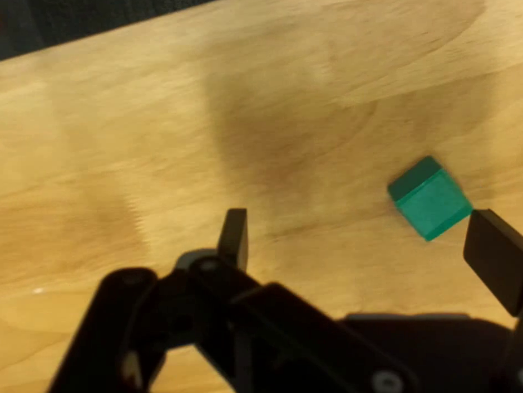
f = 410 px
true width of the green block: 0.033 meters
